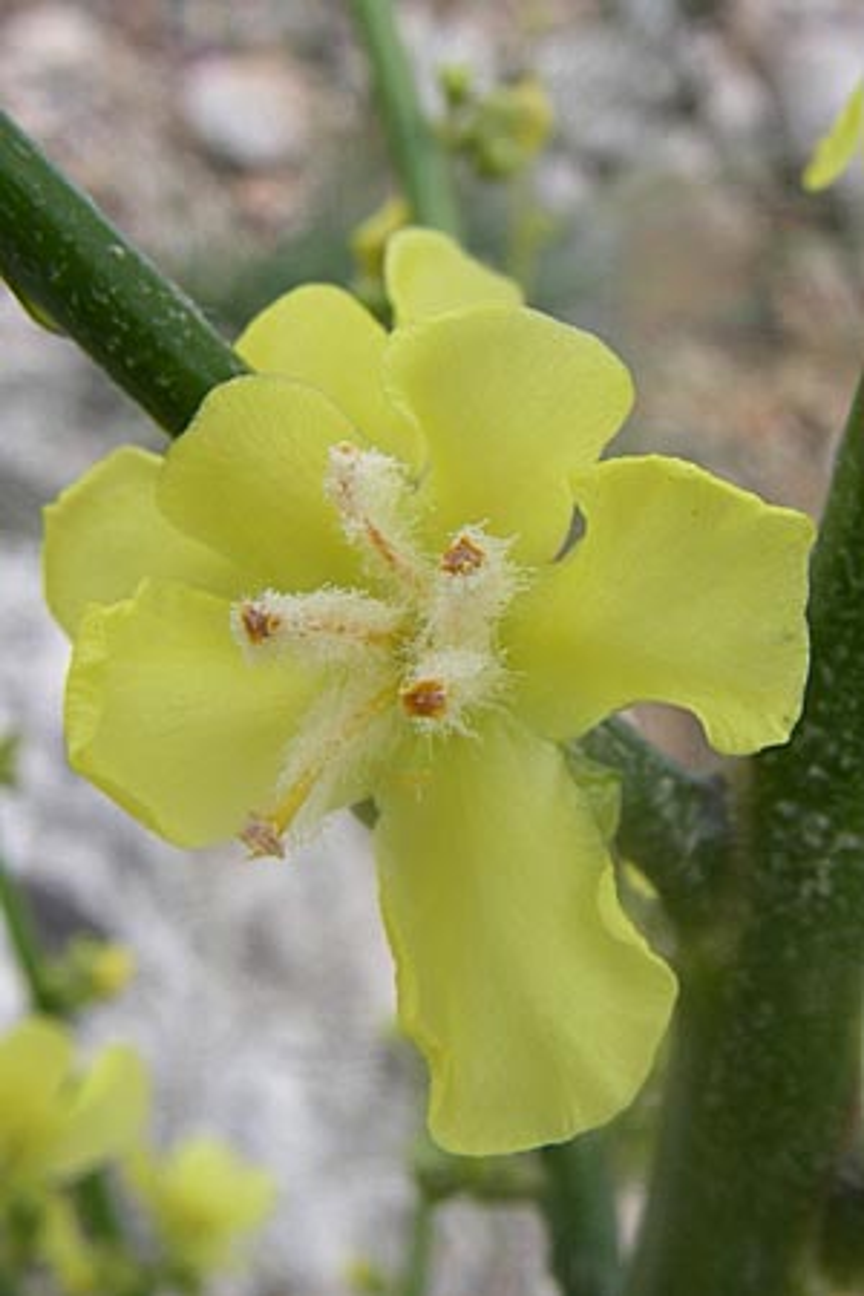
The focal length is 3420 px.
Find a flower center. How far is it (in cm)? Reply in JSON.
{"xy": [378, 640], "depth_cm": 11.7}
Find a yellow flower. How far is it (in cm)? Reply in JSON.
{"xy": [427, 655], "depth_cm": 11.6}
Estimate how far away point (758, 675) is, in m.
0.108
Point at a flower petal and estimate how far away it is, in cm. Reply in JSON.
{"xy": [514, 946], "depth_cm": 11.4}
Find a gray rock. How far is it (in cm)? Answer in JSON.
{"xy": [246, 110], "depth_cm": 80.2}
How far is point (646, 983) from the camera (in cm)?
11.1
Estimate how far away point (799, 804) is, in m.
0.119
